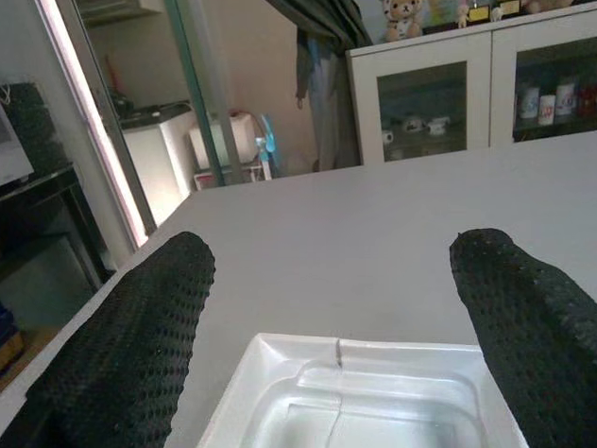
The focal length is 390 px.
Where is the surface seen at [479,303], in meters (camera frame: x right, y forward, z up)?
(0.042, 0.089, -0.019)

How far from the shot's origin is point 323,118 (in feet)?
4.523

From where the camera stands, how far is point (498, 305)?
0.264ft

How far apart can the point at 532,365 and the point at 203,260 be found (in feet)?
0.242

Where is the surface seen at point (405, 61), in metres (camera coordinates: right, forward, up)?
(0.275, 0.985, 0.415)

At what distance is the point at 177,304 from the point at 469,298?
0.068 metres

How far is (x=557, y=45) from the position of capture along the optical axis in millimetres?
945

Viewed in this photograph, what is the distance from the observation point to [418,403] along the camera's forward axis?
0.208m

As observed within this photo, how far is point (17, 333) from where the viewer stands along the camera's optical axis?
965 mm

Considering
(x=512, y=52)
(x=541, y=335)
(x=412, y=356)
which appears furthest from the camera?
(x=512, y=52)

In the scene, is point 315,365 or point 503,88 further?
point 503,88

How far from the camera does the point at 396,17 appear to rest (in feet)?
3.776

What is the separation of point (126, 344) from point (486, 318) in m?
0.074

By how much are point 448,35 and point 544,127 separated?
0.373m

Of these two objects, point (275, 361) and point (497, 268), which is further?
point (275, 361)

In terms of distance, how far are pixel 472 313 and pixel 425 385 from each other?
14.4cm

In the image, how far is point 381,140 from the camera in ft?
3.513

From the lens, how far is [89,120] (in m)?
1.487

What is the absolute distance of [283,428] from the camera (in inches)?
8.38

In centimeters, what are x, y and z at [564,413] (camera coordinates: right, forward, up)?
(4.3, 6.2, -3.1)

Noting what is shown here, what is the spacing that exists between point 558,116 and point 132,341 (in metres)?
1.258

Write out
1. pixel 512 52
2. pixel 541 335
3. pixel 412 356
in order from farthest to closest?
1. pixel 512 52
2. pixel 412 356
3. pixel 541 335
